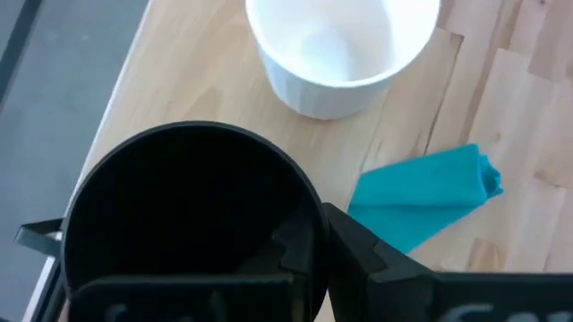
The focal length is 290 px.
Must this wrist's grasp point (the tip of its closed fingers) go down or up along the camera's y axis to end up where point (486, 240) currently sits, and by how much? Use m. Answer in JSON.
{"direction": "down", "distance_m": 0.073}

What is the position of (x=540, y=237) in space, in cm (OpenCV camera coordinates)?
(30.3, 8.9, 34.5)

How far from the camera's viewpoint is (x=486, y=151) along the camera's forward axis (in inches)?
14.07

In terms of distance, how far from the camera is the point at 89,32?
1193 mm

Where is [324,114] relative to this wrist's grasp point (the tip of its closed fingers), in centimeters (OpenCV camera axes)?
(1.3, -5.2, 8.0)

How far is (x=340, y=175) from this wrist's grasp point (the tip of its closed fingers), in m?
0.11

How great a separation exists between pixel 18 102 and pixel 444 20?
5.060 ft

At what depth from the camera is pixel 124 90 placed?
8.90 inches

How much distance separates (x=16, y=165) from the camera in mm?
1158

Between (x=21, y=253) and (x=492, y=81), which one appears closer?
(x=492, y=81)

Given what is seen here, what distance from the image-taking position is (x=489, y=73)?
0.36 m

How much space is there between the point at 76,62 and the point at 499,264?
1.51 metres

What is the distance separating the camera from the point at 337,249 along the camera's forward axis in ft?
0.25

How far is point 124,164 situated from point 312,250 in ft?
0.24

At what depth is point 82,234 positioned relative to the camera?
95 mm

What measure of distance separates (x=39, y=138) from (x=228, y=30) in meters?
1.35

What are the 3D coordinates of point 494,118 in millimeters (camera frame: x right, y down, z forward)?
(258, -57, 360)

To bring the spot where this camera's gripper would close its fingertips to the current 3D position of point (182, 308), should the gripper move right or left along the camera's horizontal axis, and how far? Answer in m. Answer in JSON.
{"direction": "left", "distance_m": 0.023}

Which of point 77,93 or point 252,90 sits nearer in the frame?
point 252,90

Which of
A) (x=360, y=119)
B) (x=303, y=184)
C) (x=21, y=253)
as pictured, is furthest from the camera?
(x=21, y=253)

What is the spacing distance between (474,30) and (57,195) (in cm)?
142.8

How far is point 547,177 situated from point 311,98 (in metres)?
0.36

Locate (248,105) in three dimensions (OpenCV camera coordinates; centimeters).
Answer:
(-3.1, -4.4, 22.2)

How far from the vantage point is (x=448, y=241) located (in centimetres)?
35.0

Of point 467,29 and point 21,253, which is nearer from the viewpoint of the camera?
point 467,29

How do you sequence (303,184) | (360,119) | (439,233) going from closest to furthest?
(303,184), (360,119), (439,233)

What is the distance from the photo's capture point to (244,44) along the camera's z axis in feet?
0.74
